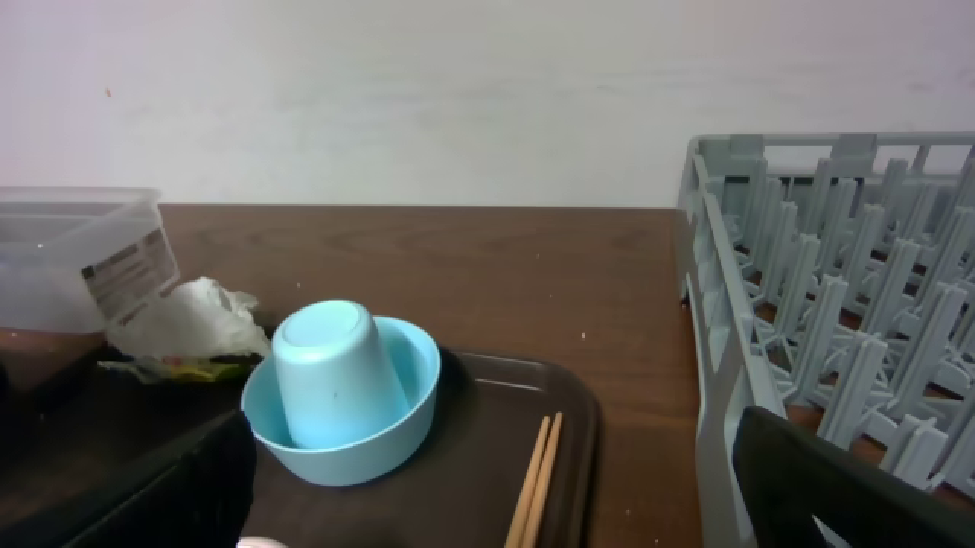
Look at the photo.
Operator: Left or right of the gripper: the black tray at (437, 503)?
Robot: Left.
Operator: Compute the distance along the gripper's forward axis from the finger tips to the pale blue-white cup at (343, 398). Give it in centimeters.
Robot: 14.1cm.
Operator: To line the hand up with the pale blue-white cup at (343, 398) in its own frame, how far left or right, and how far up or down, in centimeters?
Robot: Left by 7.6cm; down by 10.1cm.
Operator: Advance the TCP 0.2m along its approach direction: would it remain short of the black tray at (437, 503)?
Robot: No.
